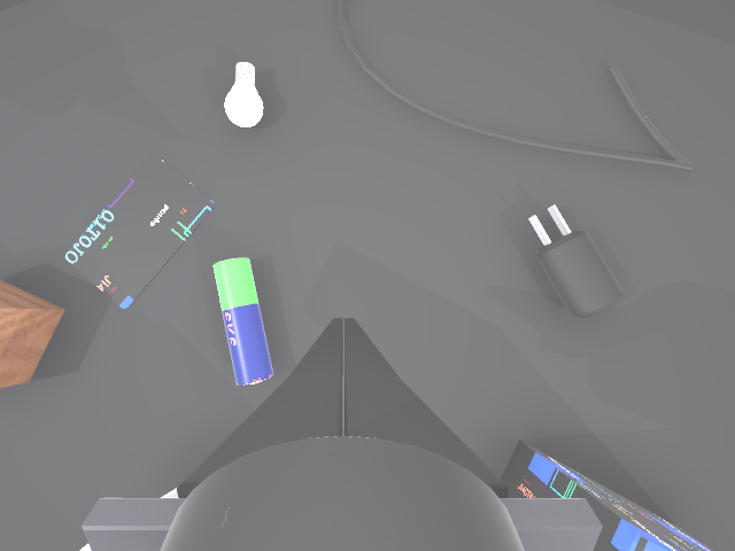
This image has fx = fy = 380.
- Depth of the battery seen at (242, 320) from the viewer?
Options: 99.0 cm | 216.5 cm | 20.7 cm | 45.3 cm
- 20.7 cm
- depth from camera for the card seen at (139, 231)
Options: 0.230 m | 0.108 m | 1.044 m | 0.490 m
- 0.230 m
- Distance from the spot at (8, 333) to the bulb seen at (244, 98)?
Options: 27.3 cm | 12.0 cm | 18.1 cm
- 18.1 cm
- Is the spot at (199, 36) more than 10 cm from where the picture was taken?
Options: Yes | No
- Yes
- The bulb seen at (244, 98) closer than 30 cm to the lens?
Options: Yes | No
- Yes
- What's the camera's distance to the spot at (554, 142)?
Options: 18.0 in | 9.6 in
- 9.6 in
